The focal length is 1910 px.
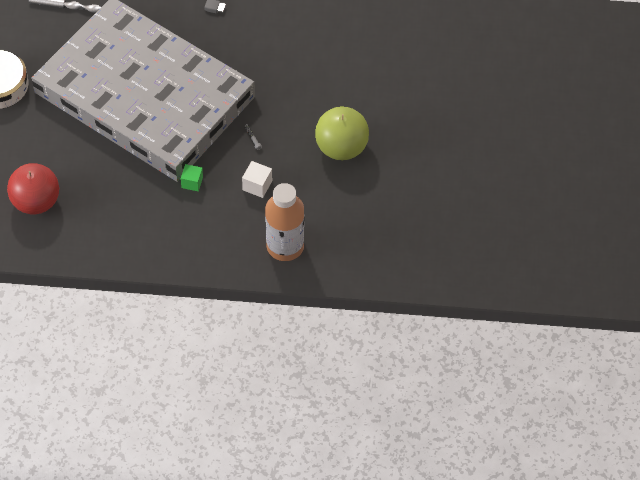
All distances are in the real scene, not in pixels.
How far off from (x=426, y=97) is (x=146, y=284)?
0.495 metres

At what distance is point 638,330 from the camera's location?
2.562 m

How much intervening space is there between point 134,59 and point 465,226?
20.86 inches

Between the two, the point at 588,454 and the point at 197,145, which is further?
the point at 588,454

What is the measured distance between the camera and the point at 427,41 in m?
2.784

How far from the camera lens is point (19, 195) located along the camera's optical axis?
8.456ft

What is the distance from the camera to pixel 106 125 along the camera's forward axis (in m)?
2.661

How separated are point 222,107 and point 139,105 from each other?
116 millimetres

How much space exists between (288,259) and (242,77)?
0.948 feet

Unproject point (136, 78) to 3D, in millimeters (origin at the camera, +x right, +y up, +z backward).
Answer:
(-259, 228, -2699)

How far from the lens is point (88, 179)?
2.655m

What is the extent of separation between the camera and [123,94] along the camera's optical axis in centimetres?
268.4

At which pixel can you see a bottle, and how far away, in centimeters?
(284, 223), 250.9 centimeters

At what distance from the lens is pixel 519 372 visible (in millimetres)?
3403

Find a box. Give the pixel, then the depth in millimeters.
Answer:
[144,88], 2690 millimeters

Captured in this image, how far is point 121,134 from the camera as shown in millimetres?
2652

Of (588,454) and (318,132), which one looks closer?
(318,132)

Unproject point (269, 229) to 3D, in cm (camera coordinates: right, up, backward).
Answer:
(-6.7, 1.4, -253.8)

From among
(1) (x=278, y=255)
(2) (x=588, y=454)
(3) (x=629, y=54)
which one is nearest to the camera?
(1) (x=278, y=255)
